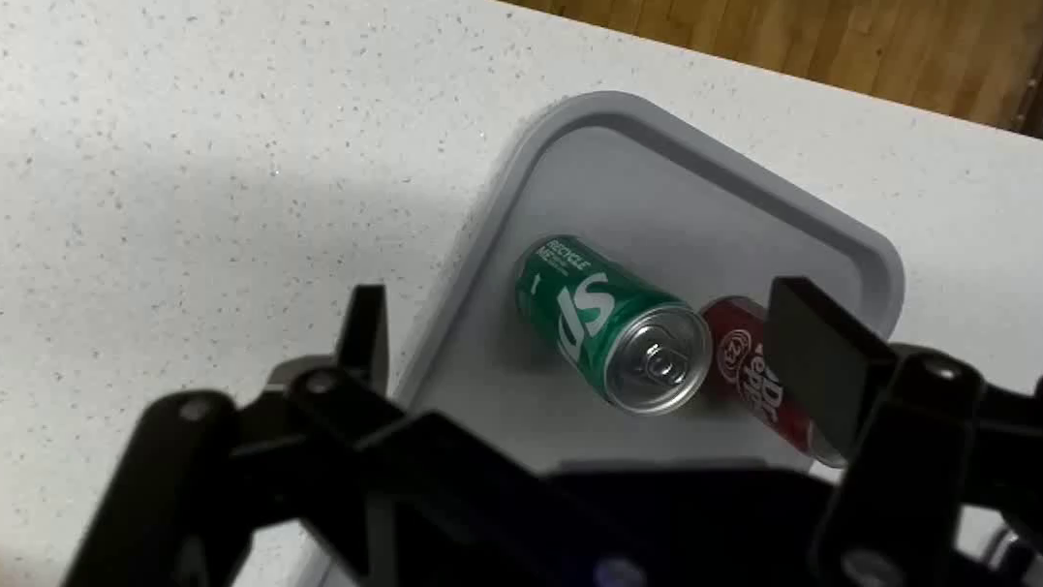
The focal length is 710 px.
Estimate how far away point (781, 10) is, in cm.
136.8
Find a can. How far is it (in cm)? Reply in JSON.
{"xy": [620, 326], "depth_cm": 30.2}
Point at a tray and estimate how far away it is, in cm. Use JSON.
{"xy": [616, 178], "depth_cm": 39.9}
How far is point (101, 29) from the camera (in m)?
0.31
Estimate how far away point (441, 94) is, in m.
0.36
